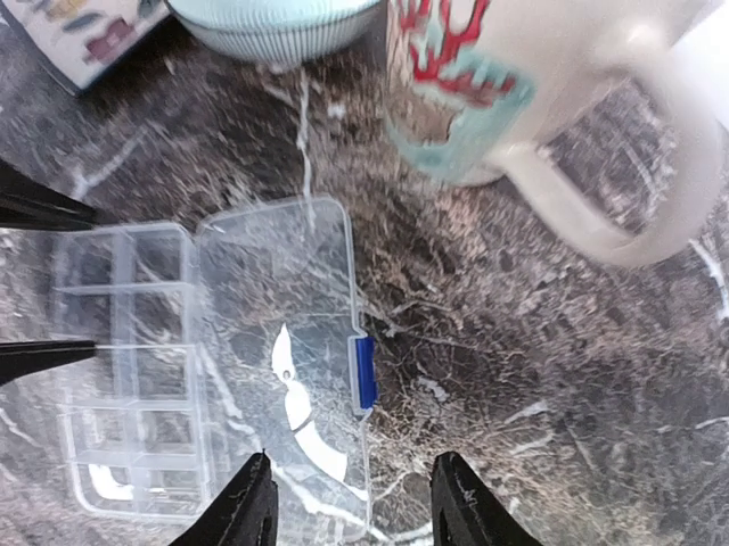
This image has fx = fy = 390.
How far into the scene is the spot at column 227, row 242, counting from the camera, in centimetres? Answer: That's 16.6 centimetres.
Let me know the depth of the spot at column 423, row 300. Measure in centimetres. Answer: I'd estimate 16.6 centimetres.
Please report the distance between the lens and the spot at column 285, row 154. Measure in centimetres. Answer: I'd estimate 17.4 centimetres.
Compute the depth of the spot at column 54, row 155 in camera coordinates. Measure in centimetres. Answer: Close to 16.9 centimetres.
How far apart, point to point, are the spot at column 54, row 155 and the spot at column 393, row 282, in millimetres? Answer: Straight line: 200 millimetres.
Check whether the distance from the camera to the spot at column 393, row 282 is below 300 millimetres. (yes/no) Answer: yes
